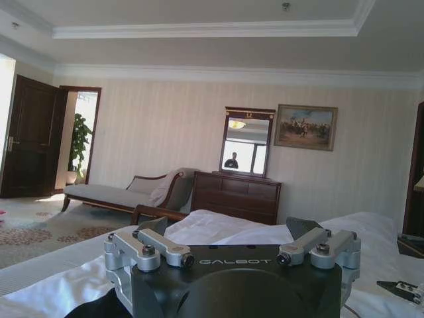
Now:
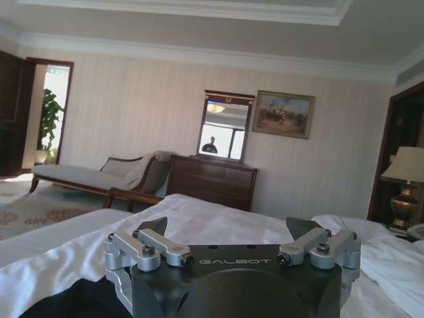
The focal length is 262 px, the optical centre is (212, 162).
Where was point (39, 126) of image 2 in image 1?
[70, 148]
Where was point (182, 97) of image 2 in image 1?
[203, 114]
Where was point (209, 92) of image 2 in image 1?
[230, 109]
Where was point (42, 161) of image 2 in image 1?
[73, 182]
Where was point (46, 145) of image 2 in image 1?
[76, 166]
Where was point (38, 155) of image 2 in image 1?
[69, 176]
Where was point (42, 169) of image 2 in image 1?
[72, 189]
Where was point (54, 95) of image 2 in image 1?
[84, 119]
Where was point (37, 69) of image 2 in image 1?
[69, 96]
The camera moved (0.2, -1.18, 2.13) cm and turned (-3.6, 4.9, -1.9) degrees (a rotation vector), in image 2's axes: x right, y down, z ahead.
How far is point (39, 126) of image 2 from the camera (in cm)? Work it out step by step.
Same point in image 1: (70, 148)
Lens distortion: small
Without the rotation = (70, 148) rotated by (3.6, -4.9, 1.9) degrees = (39, 125)
Shift in y = 125 - 126 = -1 px, too small to triangulate
Estimated depth ~ 493.0 cm
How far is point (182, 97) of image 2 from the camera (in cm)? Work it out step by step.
Same point in image 1: (203, 114)
Lens distortion: small
Without the rotation = (203, 114) rotated by (3.6, -4.9, 1.9) degrees = (182, 96)
Shift in y = 96 - 97 = -1 px, too small to triangulate
Estimated depth ~ 400.2 cm
